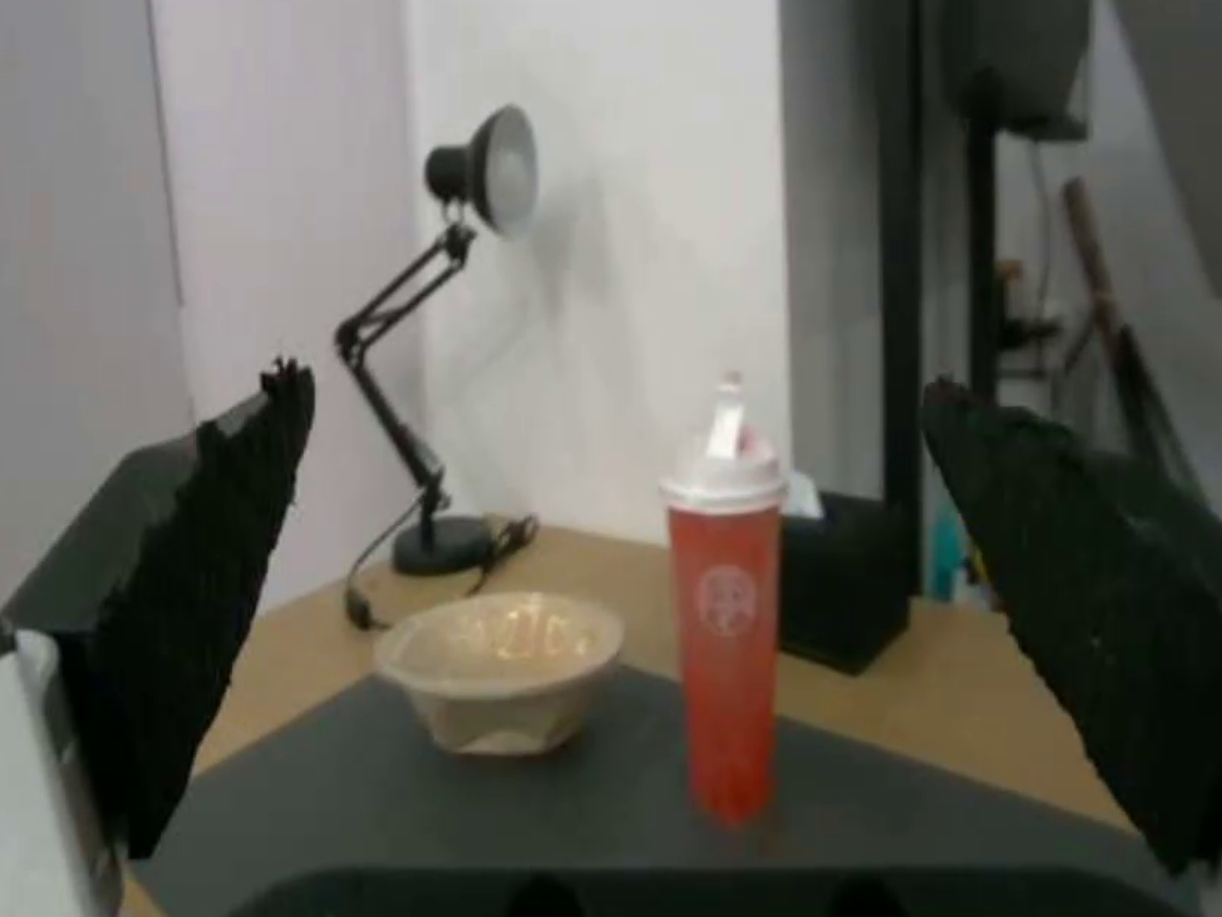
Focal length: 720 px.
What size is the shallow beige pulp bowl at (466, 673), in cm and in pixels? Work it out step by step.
Actual size ≈ 17.9 cm
Endpoints: (380, 673), (602, 673)
Size in pixels = 602 − 380 = 222 px
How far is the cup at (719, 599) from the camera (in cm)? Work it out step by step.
Actual size ≈ 6.6 cm
Endpoints: (677, 597), (776, 602)
Size in pixels = √((776 − 677)² + (602 − 597)²) = 99 px
Depth = focal length × actual size / size in pixels = 720 × 6.6 / 99 = 48.0 cm
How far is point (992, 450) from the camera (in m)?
0.10
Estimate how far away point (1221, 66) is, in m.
1.41
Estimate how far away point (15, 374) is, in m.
1.05
